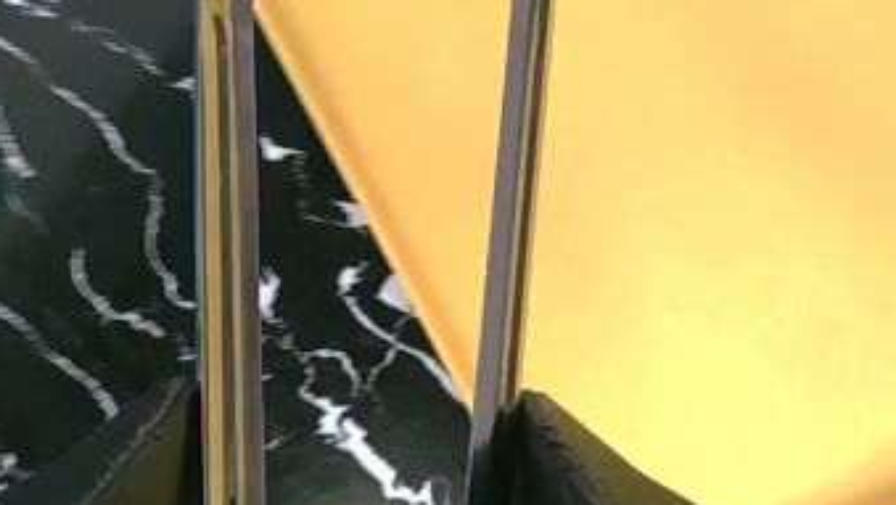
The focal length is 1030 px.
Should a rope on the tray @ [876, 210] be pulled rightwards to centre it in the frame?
No.

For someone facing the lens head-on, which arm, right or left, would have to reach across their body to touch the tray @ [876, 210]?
Right.

